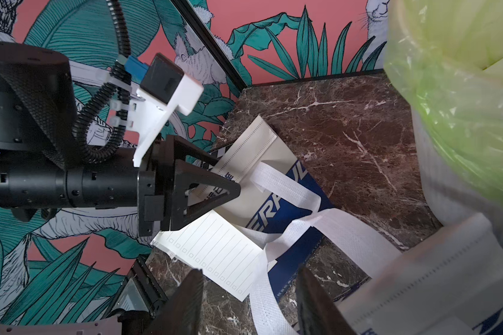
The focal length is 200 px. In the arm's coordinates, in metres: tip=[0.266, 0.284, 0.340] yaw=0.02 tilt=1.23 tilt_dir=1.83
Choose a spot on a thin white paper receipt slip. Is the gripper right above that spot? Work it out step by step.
Thin white paper receipt slip: pixel (210, 245)
Spot straight below the gripper: (367, 320)
Offset right in the image ≈ -0.124 m
Offset up in the image ≈ 0.062 m
Image right, in the arm's axes = (cos(yaw), sin(yaw)) = (cos(0.02), sin(0.02)) = (1.000, 0.020)
Image up, in the arm's axes = (-sin(yaw), cos(yaw)) = (-0.020, 1.000)
Move = offset right × image right + offset up × image up = -0.124 × (1.000, 0.020) + 0.062 × (-0.020, 1.000) = (-0.125, 0.060) m
Target = tip + move = (0.266, 0.284) + (-0.125, 0.060) = (0.141, 0.344) m
Length of the move = √((-0.125)² + 0.060²) = 0.139 m
Lined up (within 0.02 m)? 0.139 ≥ 0.02, so no
